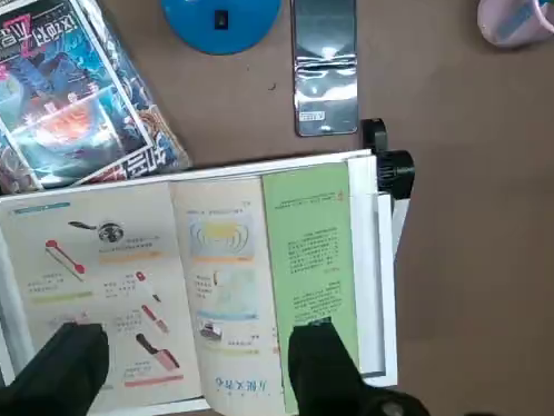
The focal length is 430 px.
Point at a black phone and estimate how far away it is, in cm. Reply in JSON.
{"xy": [327, 61], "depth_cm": 50.7}
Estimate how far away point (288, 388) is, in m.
0.416
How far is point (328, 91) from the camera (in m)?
0.514
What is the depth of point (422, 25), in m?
0.506
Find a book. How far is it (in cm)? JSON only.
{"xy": [203, 273], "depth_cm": 40.8}
